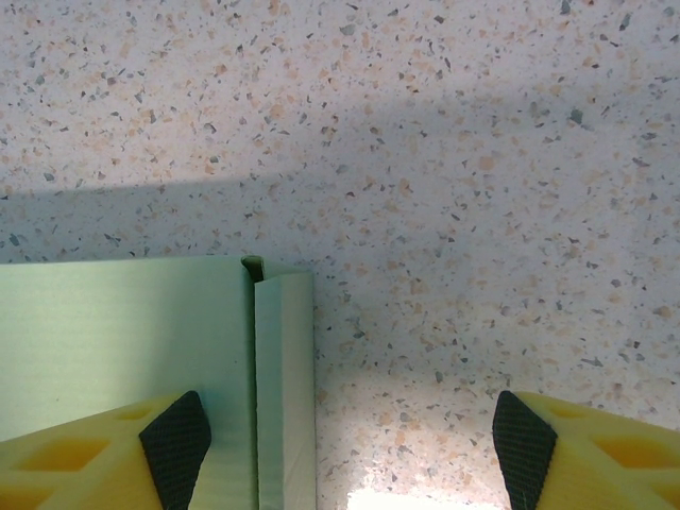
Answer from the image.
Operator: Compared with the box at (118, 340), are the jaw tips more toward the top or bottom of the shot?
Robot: The jaw tips are nearer the bottom of the shot than the box at (118, 340).
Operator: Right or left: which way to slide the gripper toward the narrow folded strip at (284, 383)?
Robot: Looks like left.
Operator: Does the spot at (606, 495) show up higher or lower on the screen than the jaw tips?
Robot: In the frame, the spot at (606, 495) appears lower than the jaw tips.
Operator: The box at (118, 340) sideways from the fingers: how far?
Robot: Best guess: 6 centimeters to the left.
